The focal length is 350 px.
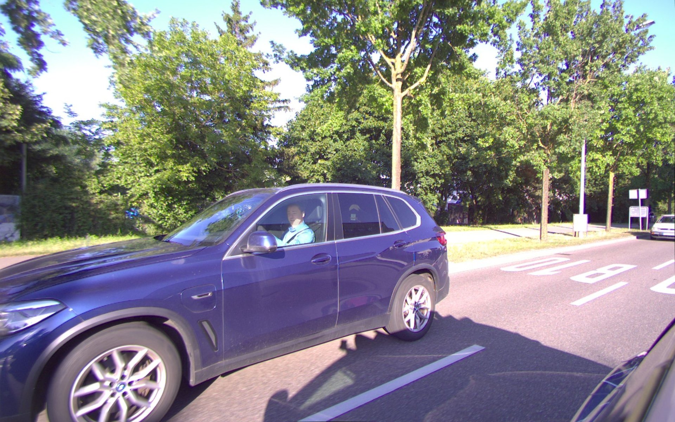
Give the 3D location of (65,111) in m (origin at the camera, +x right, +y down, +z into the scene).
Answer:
(-13.12, -4.51, 17.14)

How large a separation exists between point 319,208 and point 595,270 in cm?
828

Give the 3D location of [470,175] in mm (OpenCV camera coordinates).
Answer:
(9605, -2095, 24299)

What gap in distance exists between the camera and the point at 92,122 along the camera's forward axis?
1736cm

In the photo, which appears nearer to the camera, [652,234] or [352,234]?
[352,234]

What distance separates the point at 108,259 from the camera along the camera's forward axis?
2725mm

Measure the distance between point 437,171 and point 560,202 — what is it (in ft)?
92.7

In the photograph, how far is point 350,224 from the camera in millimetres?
3619

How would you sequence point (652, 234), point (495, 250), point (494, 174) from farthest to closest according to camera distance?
point (494, 174) → point (652, 234) → point (495, 250)

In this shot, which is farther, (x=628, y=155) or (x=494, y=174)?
(x=494, y=174)

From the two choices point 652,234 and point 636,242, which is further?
point 652,234

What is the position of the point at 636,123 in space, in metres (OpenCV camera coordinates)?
(16.53, -4.37, 19.03)

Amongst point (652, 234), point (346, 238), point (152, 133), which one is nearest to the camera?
point (346, 238)

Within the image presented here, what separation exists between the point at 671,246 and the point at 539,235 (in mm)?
4768

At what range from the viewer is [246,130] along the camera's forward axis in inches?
627

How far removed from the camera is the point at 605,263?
9.85 metres

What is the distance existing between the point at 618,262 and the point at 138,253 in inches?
476

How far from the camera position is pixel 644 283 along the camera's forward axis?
23.2 feet

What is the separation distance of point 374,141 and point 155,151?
13.6m

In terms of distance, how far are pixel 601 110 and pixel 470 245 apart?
9.44m

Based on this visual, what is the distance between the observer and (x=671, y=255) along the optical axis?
11.7 meters

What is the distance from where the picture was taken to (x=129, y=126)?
1570 centimetres

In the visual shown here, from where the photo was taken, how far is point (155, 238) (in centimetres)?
363
